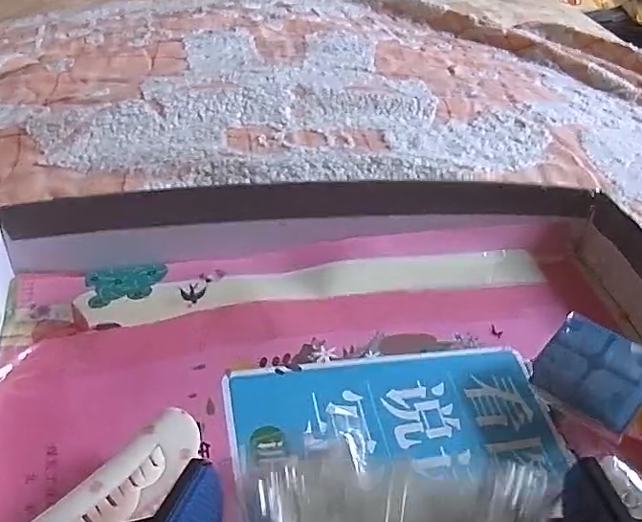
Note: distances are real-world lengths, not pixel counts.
The direct distance between point 161,520 and point 205,452 works out to four inches.
Along the camera's viewing axis, point 361,274 is ten inches out.
Of point 205,452 and point 586,72, the one with the larger depth is point 586,72.
Of point 120,393 and point 82,519, the one with the larger depth is point 120,393.
The camera's distance to point 161,520 comes out to four inches.
Relative to the camera, point 300,261 sits at a depth of eleven inches.
The actual distance between point 300,261 and point 586,72 is close to eighteen inches.
